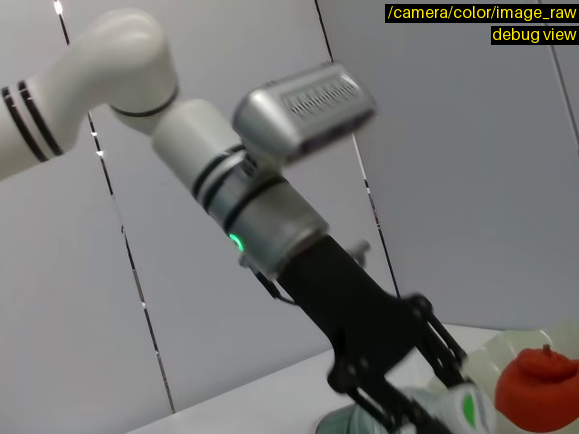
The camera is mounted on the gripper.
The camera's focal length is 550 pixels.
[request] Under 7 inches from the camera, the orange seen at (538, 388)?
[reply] No
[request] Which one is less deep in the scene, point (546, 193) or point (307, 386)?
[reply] Point (546, 193)
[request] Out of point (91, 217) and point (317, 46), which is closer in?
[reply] Point (91, 217)
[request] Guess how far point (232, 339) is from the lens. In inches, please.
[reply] Around 34.0 inches
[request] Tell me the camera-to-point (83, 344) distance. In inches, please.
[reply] Around 31.0 inches
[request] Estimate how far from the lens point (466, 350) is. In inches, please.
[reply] Around 28.3 inches
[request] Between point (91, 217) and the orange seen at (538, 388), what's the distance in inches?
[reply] Around 24.8 inches
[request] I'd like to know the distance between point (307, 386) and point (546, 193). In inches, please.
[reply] Around 15.5 inches
